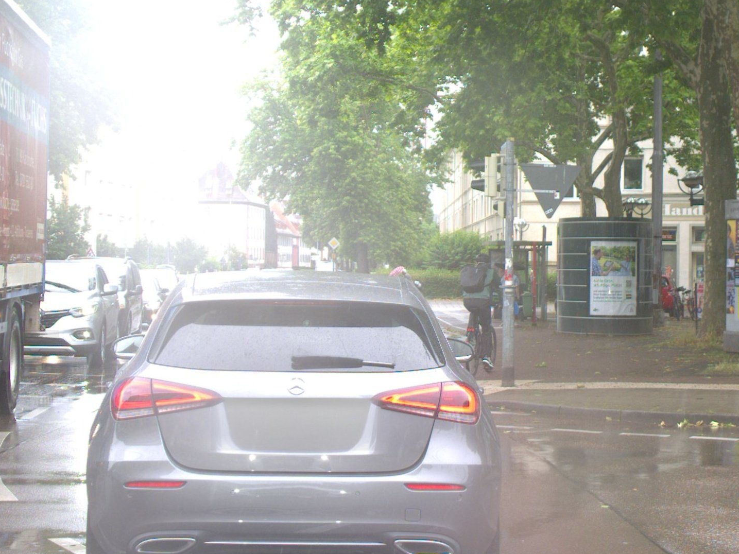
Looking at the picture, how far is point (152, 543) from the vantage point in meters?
6.86

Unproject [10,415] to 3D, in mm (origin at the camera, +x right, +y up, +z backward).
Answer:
(-1398, -535, -6864)

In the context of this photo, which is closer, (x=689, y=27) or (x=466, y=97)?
(x=689, y=27)

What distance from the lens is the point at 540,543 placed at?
6891 mm

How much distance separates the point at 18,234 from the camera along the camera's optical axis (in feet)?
51.6

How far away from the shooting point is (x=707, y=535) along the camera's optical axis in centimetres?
1001

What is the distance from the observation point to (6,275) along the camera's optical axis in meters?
15.1

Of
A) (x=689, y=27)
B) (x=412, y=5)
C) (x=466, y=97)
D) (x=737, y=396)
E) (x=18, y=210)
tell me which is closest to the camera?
(x=18, y=210)

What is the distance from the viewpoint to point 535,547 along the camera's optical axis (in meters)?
6.99

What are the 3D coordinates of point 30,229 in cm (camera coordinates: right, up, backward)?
(-317, 44, -1646)

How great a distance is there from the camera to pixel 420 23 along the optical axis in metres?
52.0

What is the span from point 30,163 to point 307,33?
34059mm

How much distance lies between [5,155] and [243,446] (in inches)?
347

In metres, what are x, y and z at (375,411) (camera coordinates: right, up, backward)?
(0.02, -0.53, -7.00)

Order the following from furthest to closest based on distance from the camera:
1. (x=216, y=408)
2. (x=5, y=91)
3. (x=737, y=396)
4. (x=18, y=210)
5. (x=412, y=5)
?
1. (x=412, y=5)
2. (x=737, y=396)
3. (x=18, y=210)
4. (x=5, y=91)
5. (x=216, y=408)

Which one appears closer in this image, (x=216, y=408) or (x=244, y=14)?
(x=216, y=408)

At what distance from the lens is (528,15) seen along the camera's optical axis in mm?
42087

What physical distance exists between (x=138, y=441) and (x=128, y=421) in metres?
0.09

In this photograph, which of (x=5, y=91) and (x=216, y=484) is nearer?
(x=216, y=484)

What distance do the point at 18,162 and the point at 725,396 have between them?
990 cm

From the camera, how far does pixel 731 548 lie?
9.63 meters

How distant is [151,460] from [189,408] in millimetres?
261

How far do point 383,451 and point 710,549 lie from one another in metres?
3.47
